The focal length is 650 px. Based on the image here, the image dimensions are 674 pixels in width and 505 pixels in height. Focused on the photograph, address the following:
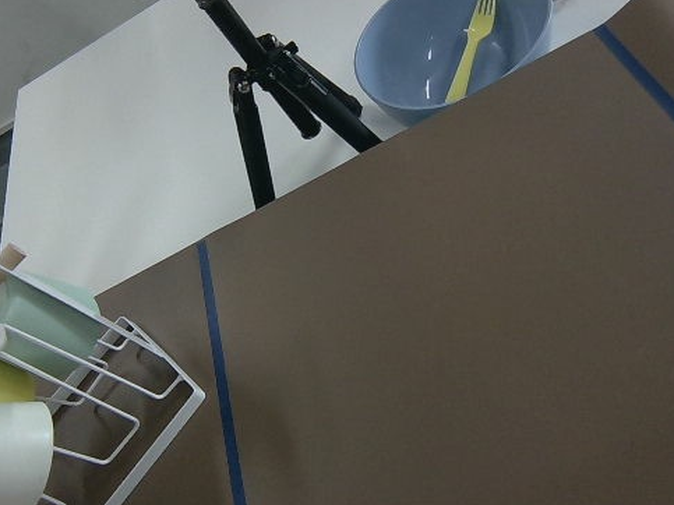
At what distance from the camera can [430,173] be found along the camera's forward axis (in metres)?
0.53

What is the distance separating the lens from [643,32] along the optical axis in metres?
0.51

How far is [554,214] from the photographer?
46.4cm

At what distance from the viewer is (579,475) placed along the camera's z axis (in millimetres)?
370

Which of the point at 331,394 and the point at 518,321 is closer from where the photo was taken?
the point at 518,321

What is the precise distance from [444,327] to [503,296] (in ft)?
0.15

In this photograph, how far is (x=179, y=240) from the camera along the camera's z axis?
0.79 m

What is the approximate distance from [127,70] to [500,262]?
2.631ft

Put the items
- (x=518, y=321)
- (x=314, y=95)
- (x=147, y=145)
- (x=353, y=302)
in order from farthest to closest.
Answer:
1. (x=147, y=145)
2. (x=314, y=95)
3. (x=353, y=302)
4. (x=518, y=321)

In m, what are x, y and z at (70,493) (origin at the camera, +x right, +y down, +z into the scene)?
(-0.216, 0.195, 0.527)

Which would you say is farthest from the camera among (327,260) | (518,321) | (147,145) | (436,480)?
(147,145)

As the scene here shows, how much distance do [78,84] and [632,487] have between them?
3.415 ft

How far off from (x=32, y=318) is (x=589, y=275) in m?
0.38

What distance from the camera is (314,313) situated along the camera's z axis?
514mm

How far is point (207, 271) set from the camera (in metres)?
0.59

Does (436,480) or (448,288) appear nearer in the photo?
(436,480)

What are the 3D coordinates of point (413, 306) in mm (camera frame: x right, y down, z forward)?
(57, 40, 477)

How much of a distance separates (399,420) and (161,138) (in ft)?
2.04

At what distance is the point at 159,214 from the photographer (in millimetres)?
829

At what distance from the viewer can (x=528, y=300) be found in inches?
17.28

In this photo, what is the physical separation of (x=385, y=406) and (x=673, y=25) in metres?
0.37

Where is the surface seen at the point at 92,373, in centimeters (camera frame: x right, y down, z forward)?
(-21.8, 10.8, 58.5)

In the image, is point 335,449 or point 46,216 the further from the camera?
point 46,216
